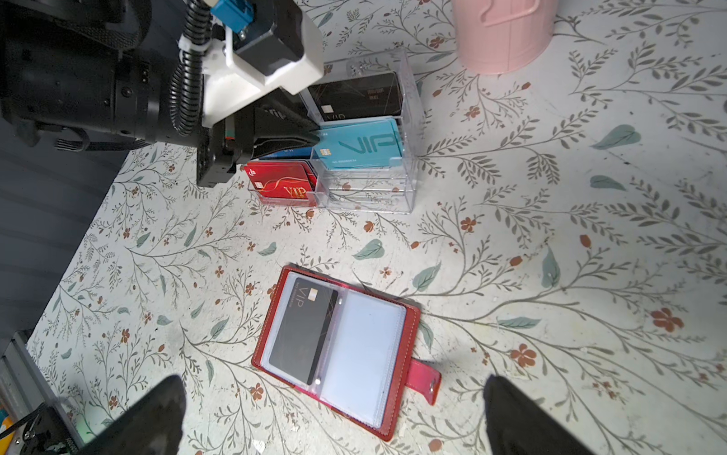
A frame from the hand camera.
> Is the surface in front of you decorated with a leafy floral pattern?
Yes, it is covered in a pattern of vines, leaves and small flowers.
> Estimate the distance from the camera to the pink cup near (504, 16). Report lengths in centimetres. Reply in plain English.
The camera depth at the pink cup near (504, 16) is 26.5cm.
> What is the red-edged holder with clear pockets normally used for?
It is normally used for storing and carrying cards.
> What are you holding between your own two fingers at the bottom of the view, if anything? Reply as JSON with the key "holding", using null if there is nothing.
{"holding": null}
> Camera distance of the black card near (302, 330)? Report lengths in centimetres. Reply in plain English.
The camera sees the black card near (302, 330) at a depth of 30.5cm.
